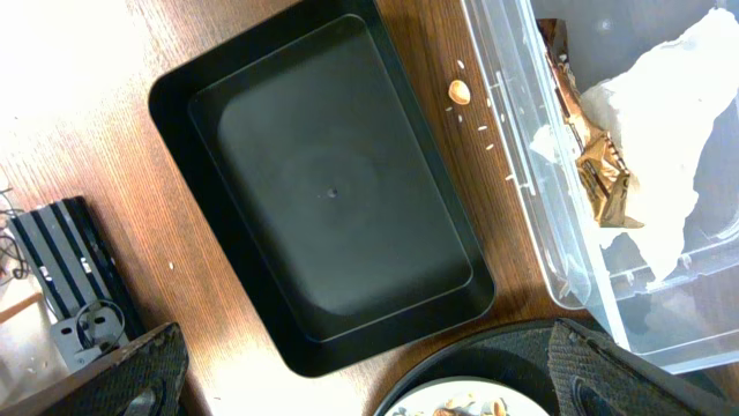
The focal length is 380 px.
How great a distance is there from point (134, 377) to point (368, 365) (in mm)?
307

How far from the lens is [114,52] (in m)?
0.313

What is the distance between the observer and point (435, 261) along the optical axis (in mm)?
333

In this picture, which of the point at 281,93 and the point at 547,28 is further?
the point at 281,93

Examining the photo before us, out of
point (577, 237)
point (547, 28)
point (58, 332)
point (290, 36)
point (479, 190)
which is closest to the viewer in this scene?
point (577, 237)

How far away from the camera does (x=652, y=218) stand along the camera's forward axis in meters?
0.278

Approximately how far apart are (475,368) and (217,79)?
1.114 feet

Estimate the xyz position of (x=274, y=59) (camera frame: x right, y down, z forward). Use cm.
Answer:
(-7.9, -12.2, 30.5)

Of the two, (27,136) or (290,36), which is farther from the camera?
(27,136)

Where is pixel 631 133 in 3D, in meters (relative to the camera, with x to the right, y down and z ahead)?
(0.192, -0.056, 0.274)

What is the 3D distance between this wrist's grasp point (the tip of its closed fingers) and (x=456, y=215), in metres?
0.237

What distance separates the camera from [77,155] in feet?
1.092

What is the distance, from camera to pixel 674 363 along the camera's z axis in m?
0.235

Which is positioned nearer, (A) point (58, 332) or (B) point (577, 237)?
(B) point (577, 237)

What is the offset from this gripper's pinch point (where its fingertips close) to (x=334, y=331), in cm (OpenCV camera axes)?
(-3.3, 8.1, 25.6)

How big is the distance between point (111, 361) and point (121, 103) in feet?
1.059

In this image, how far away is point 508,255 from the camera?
1.076 ft

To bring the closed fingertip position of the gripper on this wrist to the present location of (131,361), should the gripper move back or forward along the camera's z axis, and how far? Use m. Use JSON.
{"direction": "back", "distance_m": 0.021}

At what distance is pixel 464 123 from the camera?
1.010 feet

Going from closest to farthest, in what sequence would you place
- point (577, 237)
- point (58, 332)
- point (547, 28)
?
point (577, 237) → point (547, 28) → point (58, 332)

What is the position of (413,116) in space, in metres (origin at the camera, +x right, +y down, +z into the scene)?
(0.035, -0.075, 0.305)

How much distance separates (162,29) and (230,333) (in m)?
0.276

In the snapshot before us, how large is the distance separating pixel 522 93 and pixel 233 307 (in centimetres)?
31.0

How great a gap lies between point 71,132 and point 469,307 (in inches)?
14.98

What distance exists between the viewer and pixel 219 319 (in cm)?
35.6

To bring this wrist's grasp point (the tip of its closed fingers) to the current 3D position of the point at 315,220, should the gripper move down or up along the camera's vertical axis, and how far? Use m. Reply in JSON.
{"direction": "up", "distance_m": 0.024}

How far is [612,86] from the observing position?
28.3cm
